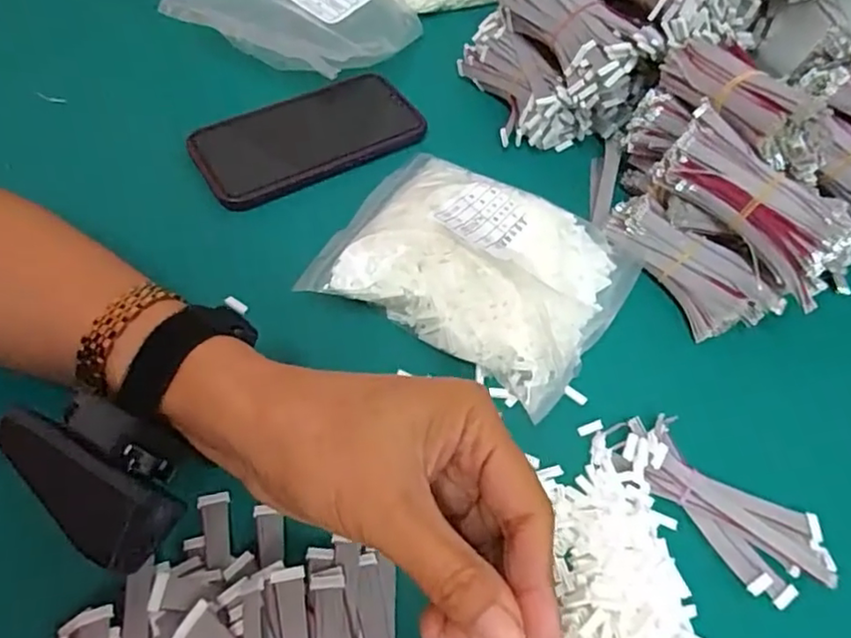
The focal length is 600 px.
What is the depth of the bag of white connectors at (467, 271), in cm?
34.4
